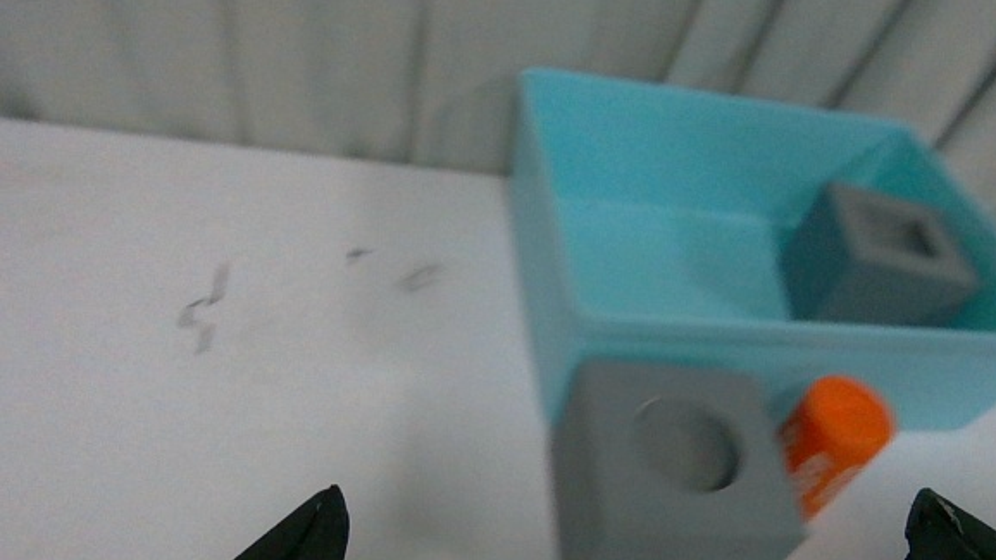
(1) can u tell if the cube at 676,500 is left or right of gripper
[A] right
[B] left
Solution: [A]
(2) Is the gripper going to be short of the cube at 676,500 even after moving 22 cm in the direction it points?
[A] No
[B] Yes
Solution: [A]
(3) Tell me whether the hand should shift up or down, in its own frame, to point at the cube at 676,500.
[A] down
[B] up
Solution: [A]
